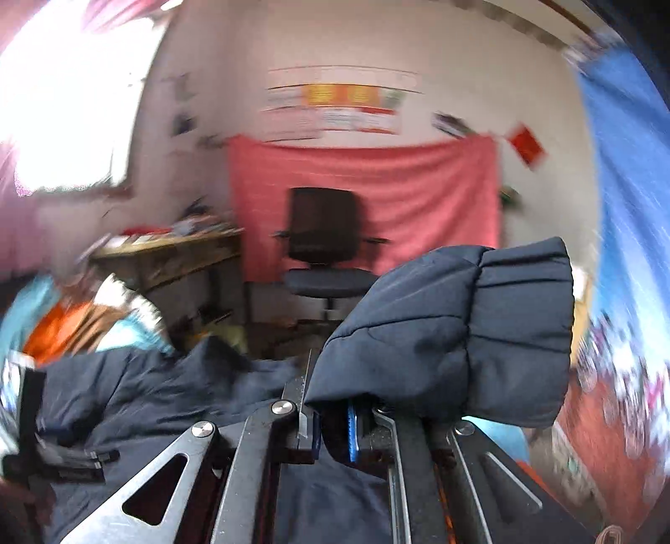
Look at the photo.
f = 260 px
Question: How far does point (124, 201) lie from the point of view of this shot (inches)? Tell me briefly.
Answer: Measured from the camera, point (124, 201) is 34.3 in away.

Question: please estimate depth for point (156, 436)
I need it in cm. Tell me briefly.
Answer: In camera coordinates, point (156, 436) has a depth of 27.0 cm.

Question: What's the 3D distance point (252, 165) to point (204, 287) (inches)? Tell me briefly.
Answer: Going straight from point (252, 165) to point (204, 287) covers 35.4 in.

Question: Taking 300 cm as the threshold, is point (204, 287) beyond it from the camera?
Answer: no

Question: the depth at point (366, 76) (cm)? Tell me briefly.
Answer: The depth of point (366, 76) is 130.1 cm.

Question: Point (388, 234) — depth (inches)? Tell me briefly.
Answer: Point (388, 234) lies at roughly 60.8 in from the camera.

